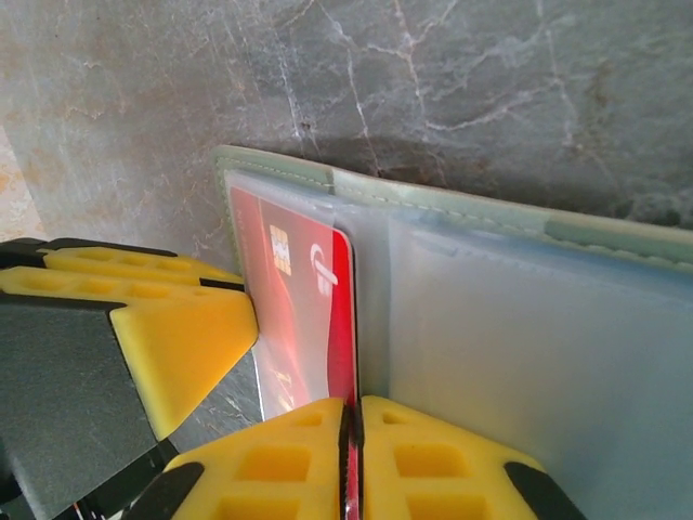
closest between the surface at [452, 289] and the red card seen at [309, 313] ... The surface at [452, 289]
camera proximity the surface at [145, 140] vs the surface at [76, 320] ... The surface at [76, 320]
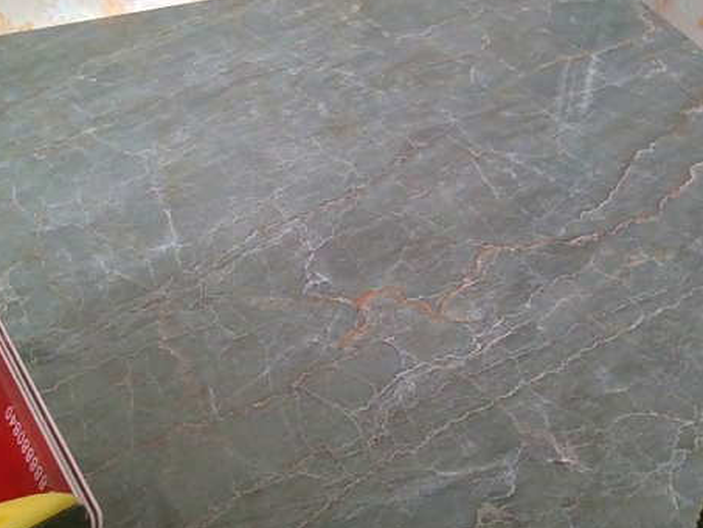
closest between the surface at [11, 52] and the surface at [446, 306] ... The surface at [446, 306]
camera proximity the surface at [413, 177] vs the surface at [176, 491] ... The surface at [176, 491]
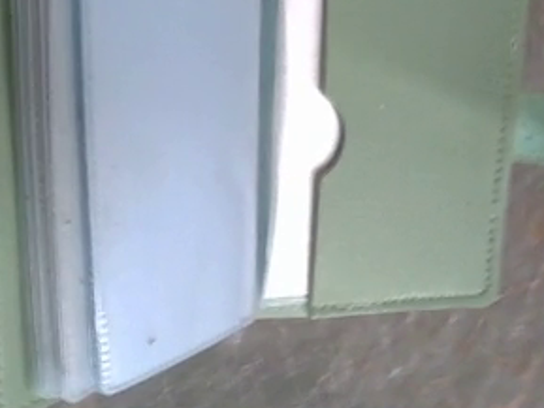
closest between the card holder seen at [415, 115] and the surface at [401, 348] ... The card holder seen at [415, 115]
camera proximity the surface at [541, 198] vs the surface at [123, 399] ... The surface at [123, 399]
